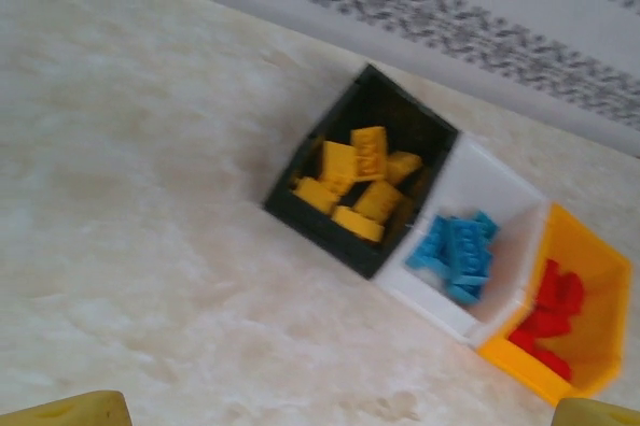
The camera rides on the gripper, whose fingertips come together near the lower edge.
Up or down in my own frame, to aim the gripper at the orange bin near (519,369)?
down
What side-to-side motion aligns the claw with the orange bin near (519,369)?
17.3 cm to the right
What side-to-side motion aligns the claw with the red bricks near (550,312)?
22.7 cm to the right
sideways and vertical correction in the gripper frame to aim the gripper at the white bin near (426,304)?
7.8 cm to the right; 13.4 cm down
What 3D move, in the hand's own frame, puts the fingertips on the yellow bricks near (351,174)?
1.0 cm to the right; 3.5 cm down; 34.5 cm forward
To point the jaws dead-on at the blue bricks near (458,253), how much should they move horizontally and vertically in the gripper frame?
11.7 cm to the right; 10.6 cm down
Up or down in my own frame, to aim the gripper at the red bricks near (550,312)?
down
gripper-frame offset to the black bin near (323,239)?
1.5 cm to the left; 7.8 cm down; 28.3 cm forward
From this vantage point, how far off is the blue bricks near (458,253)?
42.4 cm
